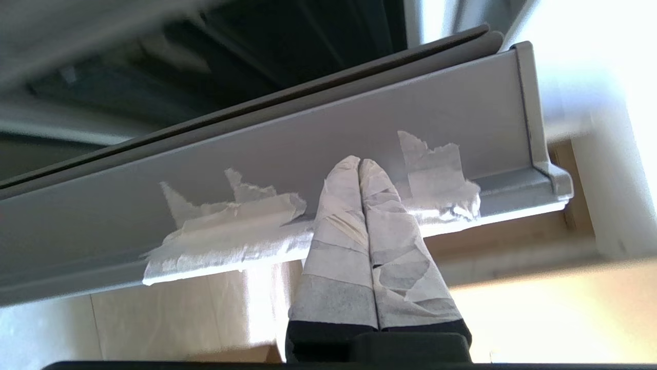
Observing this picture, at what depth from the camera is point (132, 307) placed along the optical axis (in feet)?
4.32

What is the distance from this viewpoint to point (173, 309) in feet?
4.93

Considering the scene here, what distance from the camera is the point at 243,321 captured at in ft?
6.41

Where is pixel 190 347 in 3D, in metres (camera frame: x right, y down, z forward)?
(-0.626, 0.724, 1.518)

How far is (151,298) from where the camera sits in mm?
1415

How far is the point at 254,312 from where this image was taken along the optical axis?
2.08 meters

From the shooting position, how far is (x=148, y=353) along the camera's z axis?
1.30 metres

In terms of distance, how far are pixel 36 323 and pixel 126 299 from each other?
1.026 feet

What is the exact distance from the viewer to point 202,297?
1.71 m

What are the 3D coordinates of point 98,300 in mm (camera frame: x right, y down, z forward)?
(-821, 402, 1190)

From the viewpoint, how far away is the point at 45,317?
3.360 ft

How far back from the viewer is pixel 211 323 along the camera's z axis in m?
1.70

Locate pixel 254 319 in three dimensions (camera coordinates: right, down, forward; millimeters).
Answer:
(-452, 807, 2056)
